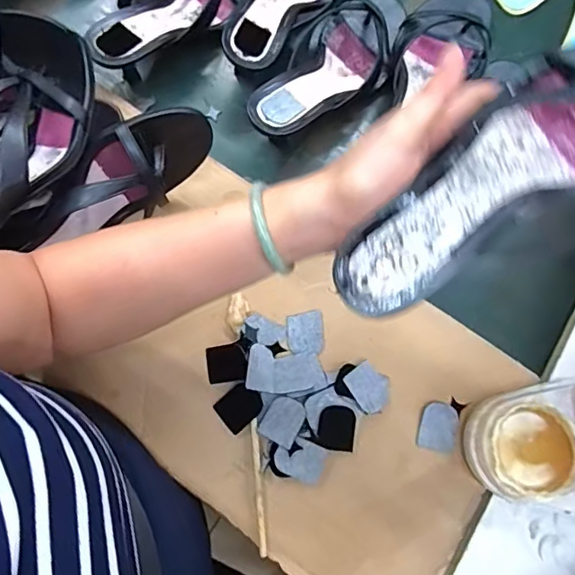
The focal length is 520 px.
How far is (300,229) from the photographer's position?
30.2cm

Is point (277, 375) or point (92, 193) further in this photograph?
point (277, 375)

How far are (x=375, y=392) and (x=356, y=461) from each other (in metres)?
0.059

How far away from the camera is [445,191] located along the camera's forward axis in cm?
29.4

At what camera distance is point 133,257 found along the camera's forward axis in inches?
12.62

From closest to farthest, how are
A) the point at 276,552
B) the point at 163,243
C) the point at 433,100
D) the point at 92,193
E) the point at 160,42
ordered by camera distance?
the point at 433,100 < the point at 163,243 < the point at 92,193 < the point at 276,552 < the point at 160,42

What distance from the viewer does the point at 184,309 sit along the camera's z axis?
13.93 inches

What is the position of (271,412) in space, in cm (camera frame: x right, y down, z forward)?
(-1.4, 10.2, 43.1)

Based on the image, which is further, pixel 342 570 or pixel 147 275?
pixel 342 570

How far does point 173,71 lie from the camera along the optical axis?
1.720 ft

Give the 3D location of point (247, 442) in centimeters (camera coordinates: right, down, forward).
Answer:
(-3.4, 12.9, 43.9)

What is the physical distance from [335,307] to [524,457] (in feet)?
0.609

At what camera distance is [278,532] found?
16.68 inches

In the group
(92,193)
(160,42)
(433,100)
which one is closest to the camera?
(433,100)

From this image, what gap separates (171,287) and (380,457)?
23.5 cm

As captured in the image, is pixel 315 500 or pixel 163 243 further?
pixel 315 500

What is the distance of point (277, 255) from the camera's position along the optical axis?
31.5cm

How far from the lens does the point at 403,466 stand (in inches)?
17.43

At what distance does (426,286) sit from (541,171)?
0.329 ft

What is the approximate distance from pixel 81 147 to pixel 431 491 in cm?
38.8

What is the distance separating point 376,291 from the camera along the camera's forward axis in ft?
0.996

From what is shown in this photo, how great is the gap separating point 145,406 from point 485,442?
0.272 metres

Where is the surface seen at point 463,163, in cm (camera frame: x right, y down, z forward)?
(10.0, -7.1, 29.7)
